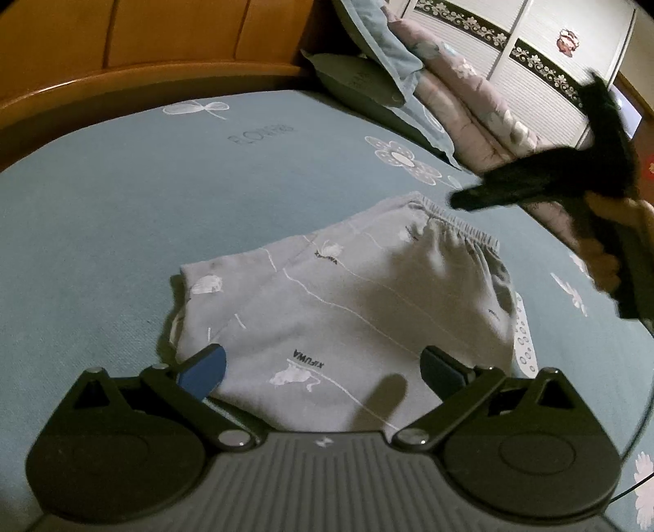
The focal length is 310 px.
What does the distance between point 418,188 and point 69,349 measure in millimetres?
458

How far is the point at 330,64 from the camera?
59.6cm

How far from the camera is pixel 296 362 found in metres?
0.154

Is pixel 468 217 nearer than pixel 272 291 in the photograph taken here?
No

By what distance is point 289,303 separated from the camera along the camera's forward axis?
6.98 inches

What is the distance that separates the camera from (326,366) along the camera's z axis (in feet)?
0.519

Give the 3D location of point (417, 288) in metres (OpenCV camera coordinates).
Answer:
(0.074, 0.009, 0.232)

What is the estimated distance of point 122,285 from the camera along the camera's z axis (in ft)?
0.513

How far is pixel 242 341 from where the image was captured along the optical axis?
0.490 ft

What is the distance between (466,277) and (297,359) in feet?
0.607

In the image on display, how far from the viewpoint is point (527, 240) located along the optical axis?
19.43 inches

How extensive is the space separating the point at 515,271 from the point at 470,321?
0.210 meters

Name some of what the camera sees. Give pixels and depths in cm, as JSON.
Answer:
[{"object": "folded gray shorts", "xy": [347, 294], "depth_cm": 20.1}]

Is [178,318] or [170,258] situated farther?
[170,258]

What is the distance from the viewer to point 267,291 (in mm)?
176

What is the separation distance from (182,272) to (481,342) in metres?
0.223

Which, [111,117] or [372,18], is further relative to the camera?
[372,18]

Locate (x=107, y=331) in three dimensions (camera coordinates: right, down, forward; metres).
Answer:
(-0.118, 0.030, 0.134)
